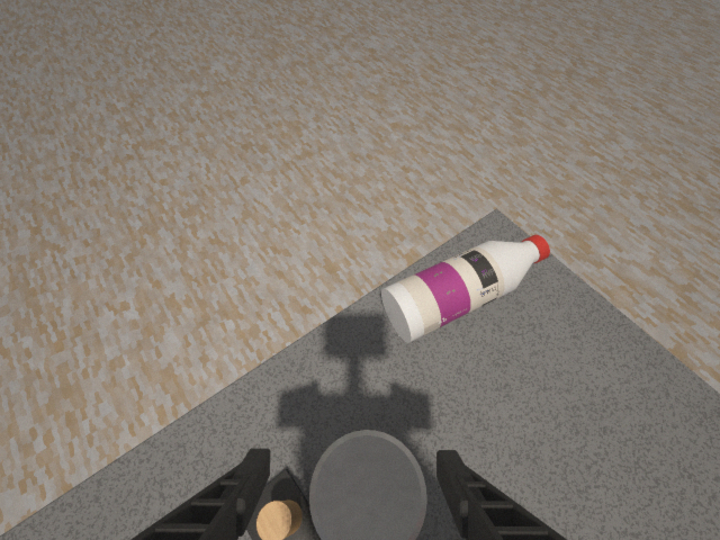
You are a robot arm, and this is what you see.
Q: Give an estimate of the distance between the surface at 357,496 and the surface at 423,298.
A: 18.1 centimeters
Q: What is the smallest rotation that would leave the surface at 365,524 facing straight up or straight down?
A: 0°
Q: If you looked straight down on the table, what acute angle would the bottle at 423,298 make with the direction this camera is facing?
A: 64°
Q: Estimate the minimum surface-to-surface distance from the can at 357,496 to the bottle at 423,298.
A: 9.9 centimeters
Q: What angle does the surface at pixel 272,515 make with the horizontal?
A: 0°
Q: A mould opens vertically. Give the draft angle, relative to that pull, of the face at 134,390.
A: 90°
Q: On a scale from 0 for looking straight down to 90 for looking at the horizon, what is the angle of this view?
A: 31°
